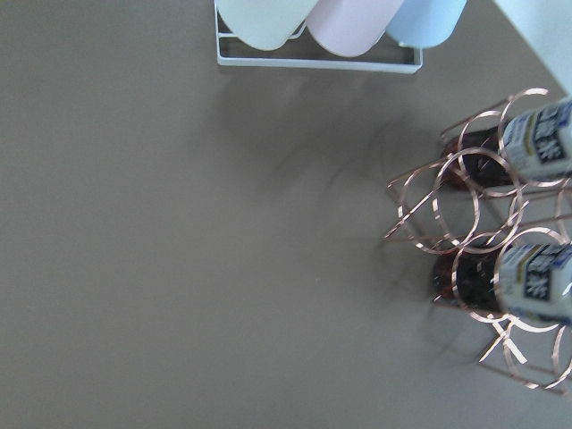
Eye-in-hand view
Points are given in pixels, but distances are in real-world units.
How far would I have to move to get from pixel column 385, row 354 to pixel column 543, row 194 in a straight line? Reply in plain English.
I'd say 25.1 cm.
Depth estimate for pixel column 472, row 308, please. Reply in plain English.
About 40.4 cm from the camera.
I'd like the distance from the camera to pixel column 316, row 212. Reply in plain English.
Pixel column 316, row 212 sits about 41.7 cm away.
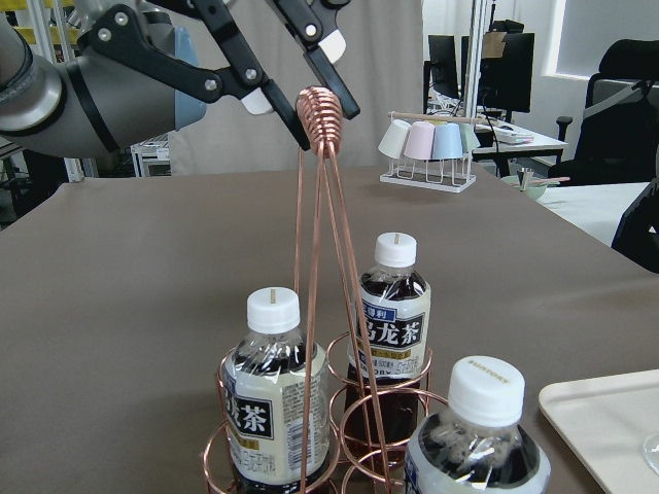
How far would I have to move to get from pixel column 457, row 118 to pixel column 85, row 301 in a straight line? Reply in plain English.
I'd say 92.8 cm.
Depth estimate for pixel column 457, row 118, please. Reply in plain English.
About 119.6 cm from the camera.
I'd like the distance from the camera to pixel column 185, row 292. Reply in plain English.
Pixel column 185, row 292 sits about 75.5 cm away.
